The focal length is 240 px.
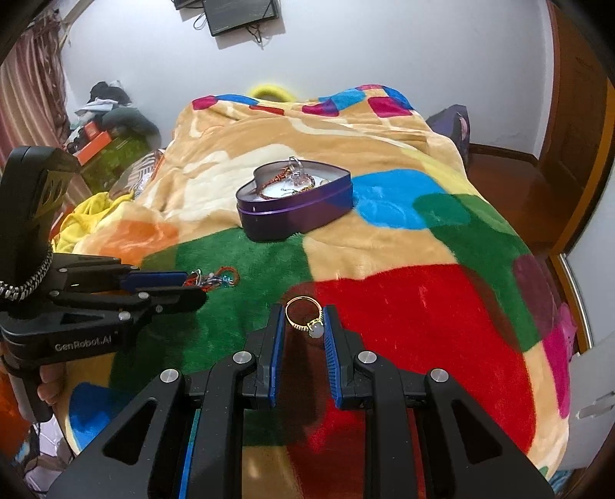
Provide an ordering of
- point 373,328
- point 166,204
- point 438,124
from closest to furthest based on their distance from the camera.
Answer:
point 373,328 < point 166,204 < point 438,124

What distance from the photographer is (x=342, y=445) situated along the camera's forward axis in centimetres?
8.5

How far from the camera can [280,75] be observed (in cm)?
109.7

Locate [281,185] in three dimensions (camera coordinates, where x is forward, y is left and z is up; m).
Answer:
(0.228, 0.018, 0.067)

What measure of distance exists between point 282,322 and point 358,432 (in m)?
0.07

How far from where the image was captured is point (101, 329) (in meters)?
0.08

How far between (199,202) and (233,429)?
270mm

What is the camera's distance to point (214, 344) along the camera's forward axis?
0.436 feet

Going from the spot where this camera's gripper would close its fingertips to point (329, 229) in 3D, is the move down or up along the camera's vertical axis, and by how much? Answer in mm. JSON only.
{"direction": "up", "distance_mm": 56}

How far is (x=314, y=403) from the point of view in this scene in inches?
4.01

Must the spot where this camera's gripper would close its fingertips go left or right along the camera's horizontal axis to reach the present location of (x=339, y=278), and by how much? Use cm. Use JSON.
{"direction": "right", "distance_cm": 2.5}

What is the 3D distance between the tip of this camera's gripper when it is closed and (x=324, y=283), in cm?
3.1

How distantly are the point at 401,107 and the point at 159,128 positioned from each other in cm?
166.7

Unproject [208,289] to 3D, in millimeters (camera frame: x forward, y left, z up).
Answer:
(166, 67, -27)

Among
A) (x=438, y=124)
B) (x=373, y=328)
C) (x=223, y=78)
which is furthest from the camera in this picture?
(x=223, y=78)

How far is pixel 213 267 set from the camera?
0.18m

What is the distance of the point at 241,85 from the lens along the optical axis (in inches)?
45.26

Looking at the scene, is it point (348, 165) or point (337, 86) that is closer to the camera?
point (348, 165)

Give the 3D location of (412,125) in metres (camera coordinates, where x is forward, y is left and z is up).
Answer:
(0.491, -0.286, 0.326)

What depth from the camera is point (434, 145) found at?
38.9cm

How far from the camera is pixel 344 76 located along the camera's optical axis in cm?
106.2

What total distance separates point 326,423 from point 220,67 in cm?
162.4

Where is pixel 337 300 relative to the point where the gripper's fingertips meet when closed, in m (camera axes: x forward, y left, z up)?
(0.011, -0.022, 0.008)

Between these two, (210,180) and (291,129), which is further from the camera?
(291,129)

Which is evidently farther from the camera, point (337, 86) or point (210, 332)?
point (337, 86)

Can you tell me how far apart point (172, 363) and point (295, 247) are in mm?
119

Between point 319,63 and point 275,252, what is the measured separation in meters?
1.36
